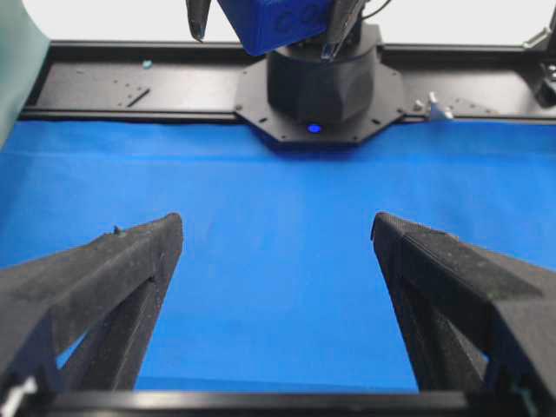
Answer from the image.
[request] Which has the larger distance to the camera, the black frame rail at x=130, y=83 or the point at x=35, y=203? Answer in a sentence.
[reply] Out of the black frame rail at x=130, y=83 and the point at x=35, y=203, the one further from the camera is the black frame rail at x=130, y=83.
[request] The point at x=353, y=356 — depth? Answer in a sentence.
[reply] From the look of it, the point at x=353, y=356 is 437 millimeters from the camera.
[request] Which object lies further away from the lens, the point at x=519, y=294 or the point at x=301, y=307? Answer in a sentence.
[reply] Of the point at x=519, y=294 and the point at x=301, y=307, the more distant from the viewpoint is the point at x=301, y=307.
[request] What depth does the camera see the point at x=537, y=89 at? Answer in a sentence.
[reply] From where the picture was taken, the point at x=537, y=89 is about 691 millimeters away.
